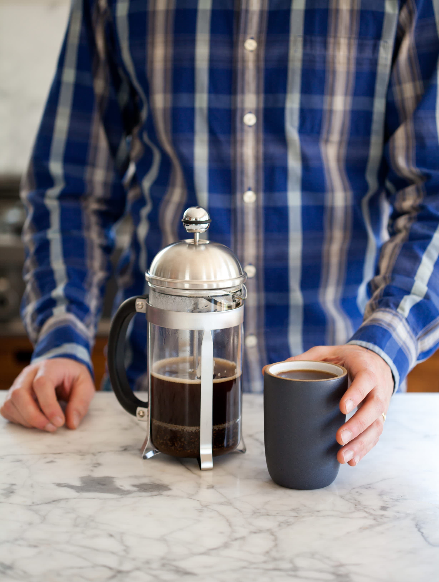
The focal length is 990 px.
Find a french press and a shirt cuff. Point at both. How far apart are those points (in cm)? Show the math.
French press: at (186, 348), depth: about 94.2 cm
Shirt cuff: at (389, 341), depth: about 102.5 cm
Offset in the image plane: about 20.6 cm
Depth offset = 102.5 - 94.2 = 8.3 cm
Straight-line distance = sqrt(offset in the image plane^2 + depth offset^2) = sqrt(20.6^2 + 8.3^2) = 22.2 cm
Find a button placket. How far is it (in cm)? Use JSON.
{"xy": [250, 171], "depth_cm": 125.2}
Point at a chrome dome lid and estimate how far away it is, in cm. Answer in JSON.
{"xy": [195, 261], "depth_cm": 90.5}
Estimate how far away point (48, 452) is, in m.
0.98
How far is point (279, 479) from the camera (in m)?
0.91
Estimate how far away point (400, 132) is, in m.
1.21
